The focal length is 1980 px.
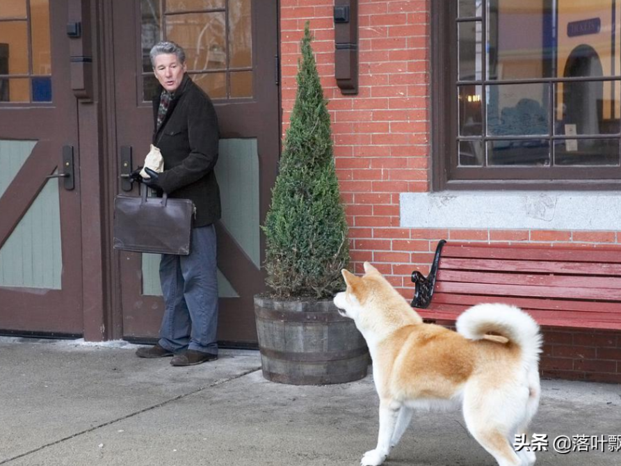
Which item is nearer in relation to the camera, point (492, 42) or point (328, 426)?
point (328, 426)

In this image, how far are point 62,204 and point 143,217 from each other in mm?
1892

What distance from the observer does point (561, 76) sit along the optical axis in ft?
42.1

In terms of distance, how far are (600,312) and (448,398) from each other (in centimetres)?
322

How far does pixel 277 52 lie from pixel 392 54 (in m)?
1.22

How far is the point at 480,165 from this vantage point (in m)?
13.2

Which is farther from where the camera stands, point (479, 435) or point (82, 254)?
point (82, 254)

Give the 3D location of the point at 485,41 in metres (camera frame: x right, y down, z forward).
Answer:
(1.16, -1.26, 13.09)

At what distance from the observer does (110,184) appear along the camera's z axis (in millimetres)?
15064

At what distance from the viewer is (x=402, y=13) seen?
13.0m

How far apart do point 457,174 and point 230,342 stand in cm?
245

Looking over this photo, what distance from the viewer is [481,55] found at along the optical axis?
1312 cm

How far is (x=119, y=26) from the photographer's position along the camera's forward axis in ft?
48.7

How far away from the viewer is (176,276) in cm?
1410

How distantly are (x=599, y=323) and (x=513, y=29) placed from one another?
2518 millimetres

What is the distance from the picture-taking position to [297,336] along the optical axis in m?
12.5

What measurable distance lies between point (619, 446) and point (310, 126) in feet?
11.3

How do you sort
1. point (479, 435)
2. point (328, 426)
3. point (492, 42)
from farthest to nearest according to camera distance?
point (492, 42) → point (328, 426) → point (479, 435)

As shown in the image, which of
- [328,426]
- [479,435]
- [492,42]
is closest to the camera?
[479,435]

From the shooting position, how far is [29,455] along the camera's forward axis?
1010 cm

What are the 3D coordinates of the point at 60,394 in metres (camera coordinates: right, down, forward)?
(-1.58, 1.01, 12.47)

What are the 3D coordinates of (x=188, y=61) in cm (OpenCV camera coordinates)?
(-91, -127, 1468)
